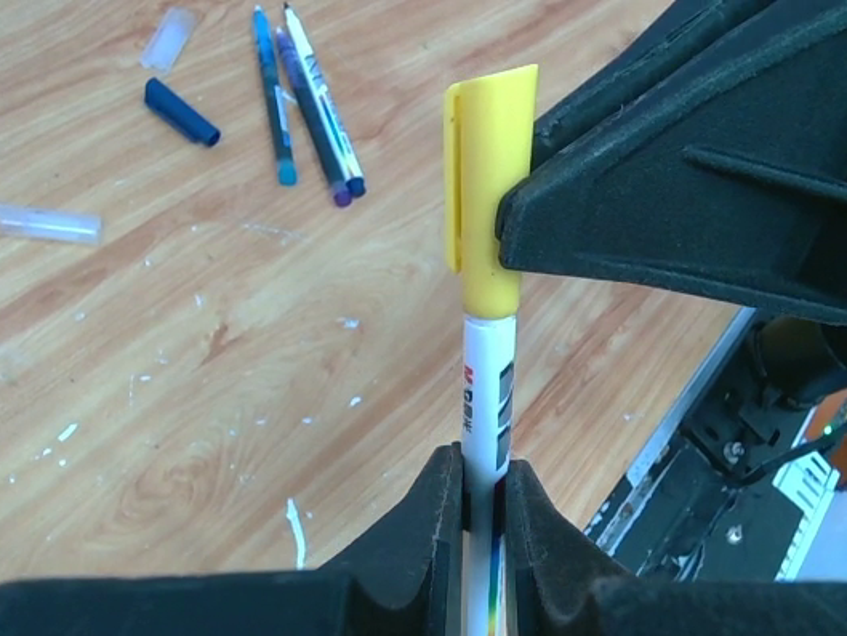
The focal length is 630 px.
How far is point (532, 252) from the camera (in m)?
0.104
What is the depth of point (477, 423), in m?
0.125
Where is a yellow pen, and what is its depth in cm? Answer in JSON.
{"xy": [487, 111], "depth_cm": 9.4}
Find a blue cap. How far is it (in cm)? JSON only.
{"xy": [164, 103], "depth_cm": 32.0}
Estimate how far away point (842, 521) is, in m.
0.421
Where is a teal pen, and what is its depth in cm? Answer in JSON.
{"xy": [266, 55], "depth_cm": 35.6}
